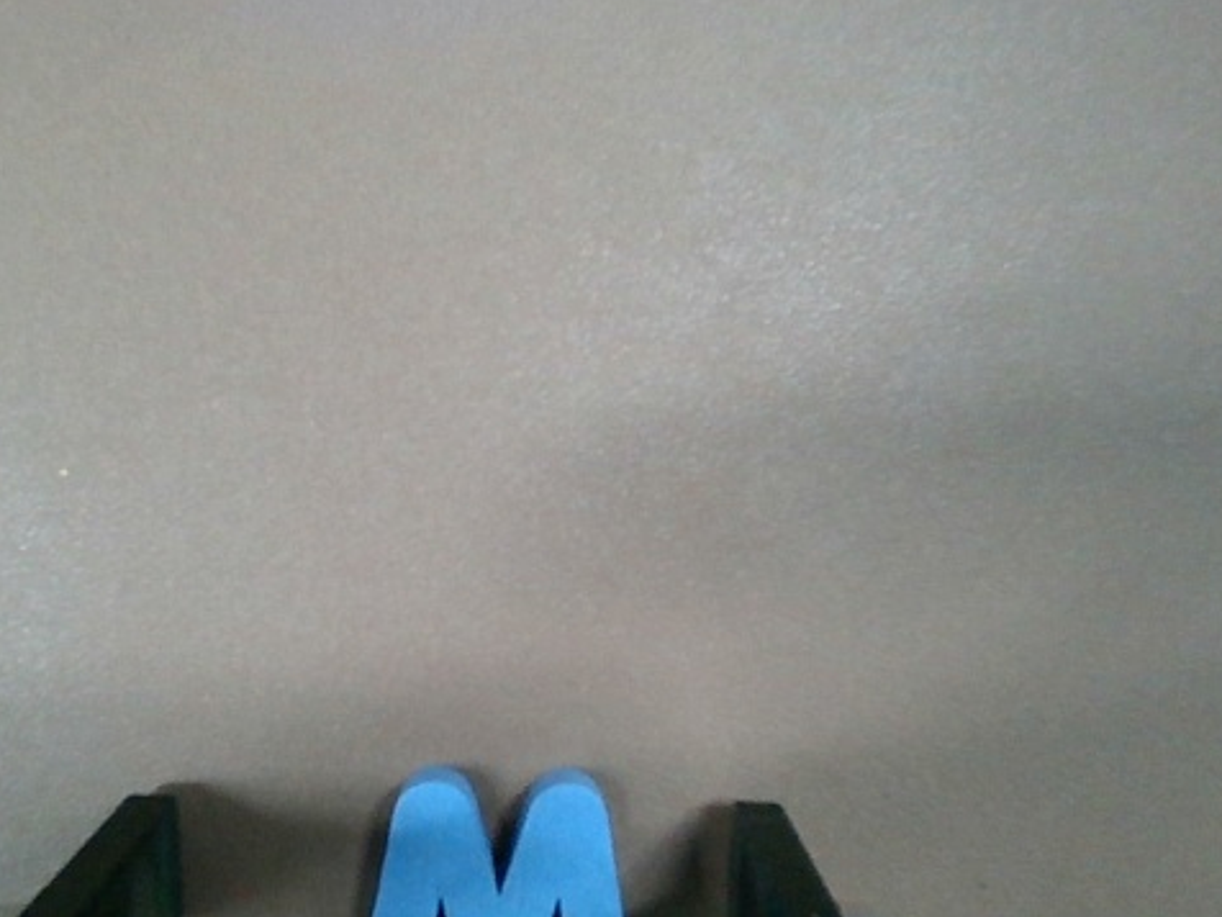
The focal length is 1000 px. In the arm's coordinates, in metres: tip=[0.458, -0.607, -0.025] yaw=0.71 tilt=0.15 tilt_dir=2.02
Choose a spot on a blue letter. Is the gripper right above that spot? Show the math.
Blue letter: at (440, 859)
Where the gripper would land: (456, 854)
Error right in the picture: about -0.002 m
Error up in the picture: about 0.007 m
Picture right, in the arm's axes = (cos(yaw), sin(yaw)) = (cos(0.71), sin(0.71)) = (0.758, 0.652)
Picture up, in the arm's axes = (-sin(yaw), cos(yaw)) = (-0.652, 0.758)
Move = error right * picture right + error up * picture up = -0.002 * (0.758, 0.652) + 0.007 * (-0.652, 0.758) = (-0.006, 0.004) m
Goal = tip + move = (0.458, -0.607) + (-0.006, 0.004) = (0.452, -0.603) m
Distance to move = sqrt((-0.006)^2 + 0.004^2) = 0.007 m
Lined up (within 0.02 m)? 0.007 < 0.02, so yes
